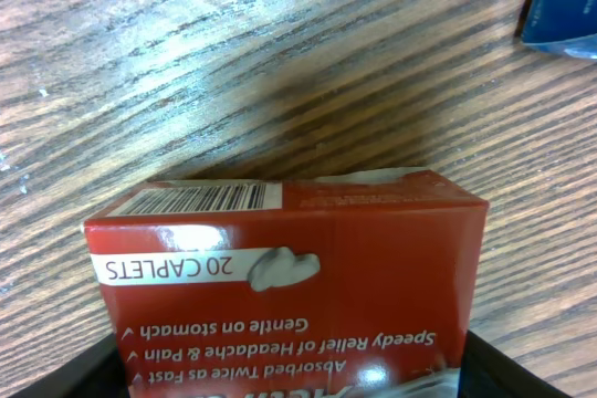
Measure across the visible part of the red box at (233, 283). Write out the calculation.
Physical size ~ 6.6 cm
Opposite edges: (101, 285), (474, 282)
Size in the image = sqrt((474 - 101)**2 + (285 - 282)**2) = 373 px
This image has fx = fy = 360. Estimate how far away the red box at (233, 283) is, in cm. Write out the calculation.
Depth = focal length * physical size / size in the image = 360 * 6.6 / 373 = 6.4 cm
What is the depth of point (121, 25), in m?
0.08
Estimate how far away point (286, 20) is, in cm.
7.8
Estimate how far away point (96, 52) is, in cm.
7.9
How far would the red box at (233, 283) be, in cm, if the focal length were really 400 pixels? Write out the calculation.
Depth = focal length * physical size / size in the image = 400 * 6.6 / 373 = 7.1 cm
